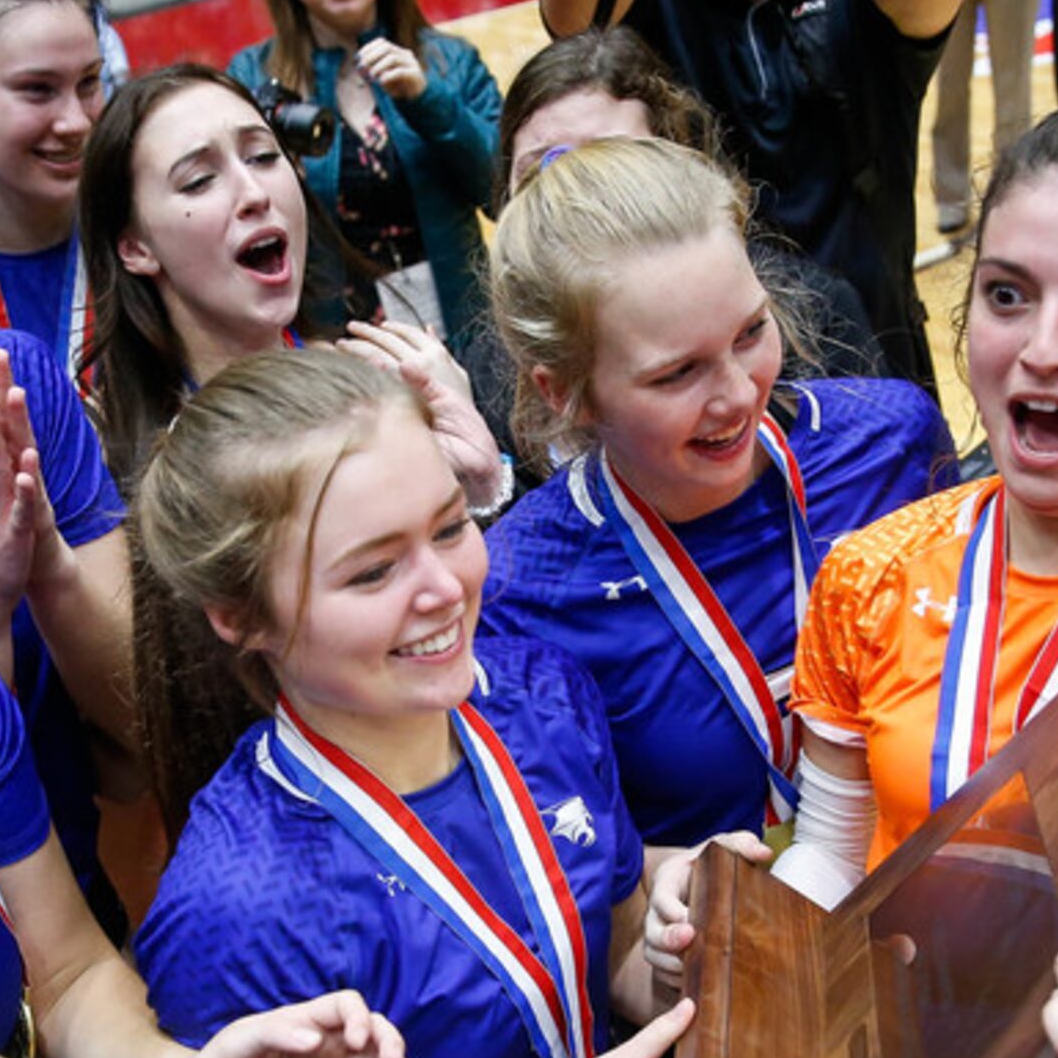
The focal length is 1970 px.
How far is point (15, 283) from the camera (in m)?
1.775
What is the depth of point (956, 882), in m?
0.927
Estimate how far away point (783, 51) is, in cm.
172.5
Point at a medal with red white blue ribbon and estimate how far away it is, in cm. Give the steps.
Location: (714, 616)
Edge pixels: (601, 453), (795, 811)
Apparent size = √((795 − 601)² + (811 − 453)²) = 407 px
Real size ≈ 26.2 cm
Distance = focal length × real size / apparent size = 1970 × 26.2 / 407 = 126.8 cm
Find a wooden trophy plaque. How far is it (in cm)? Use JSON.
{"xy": [993, 898], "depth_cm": 90.3}
